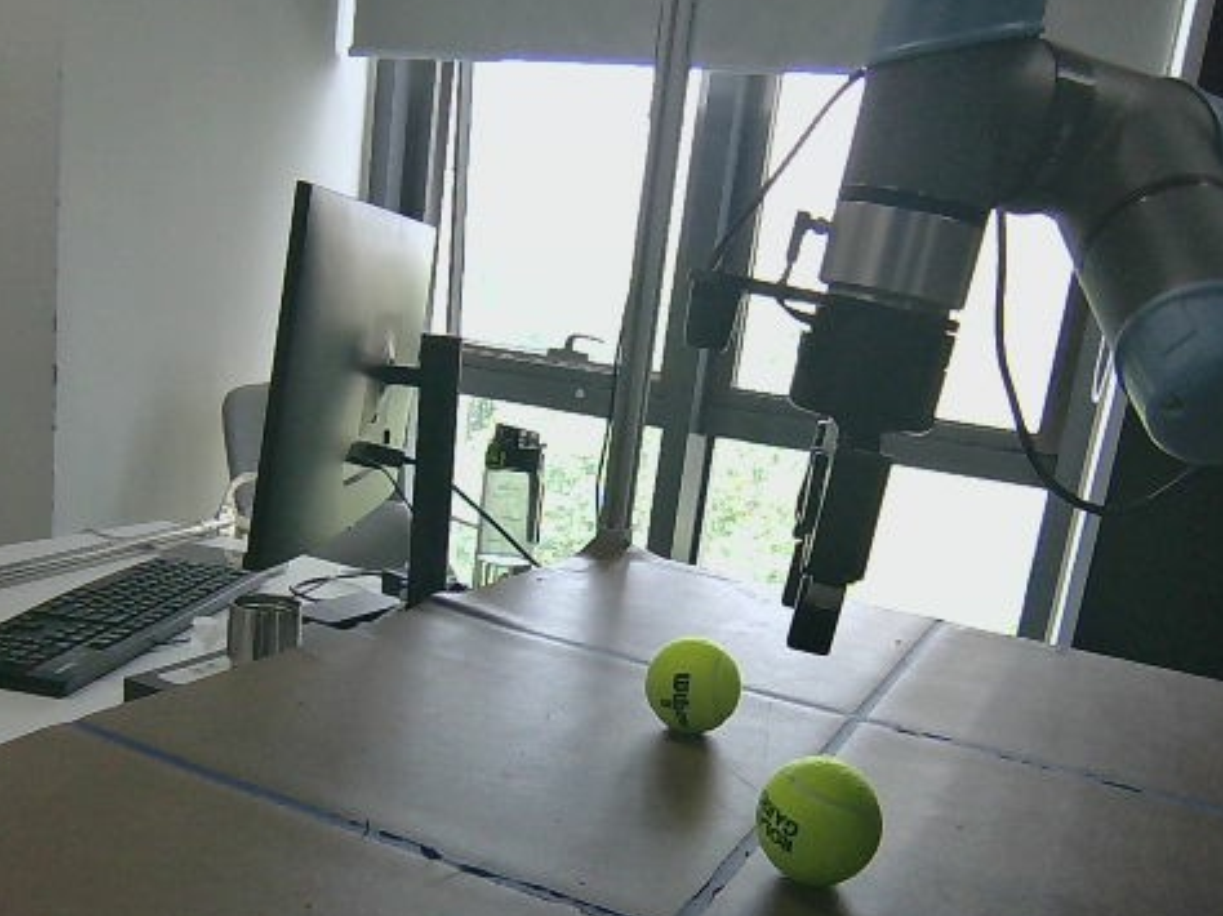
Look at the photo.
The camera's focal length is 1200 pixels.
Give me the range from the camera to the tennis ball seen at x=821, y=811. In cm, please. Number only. 62.3
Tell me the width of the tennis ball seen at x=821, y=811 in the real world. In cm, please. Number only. 6.6
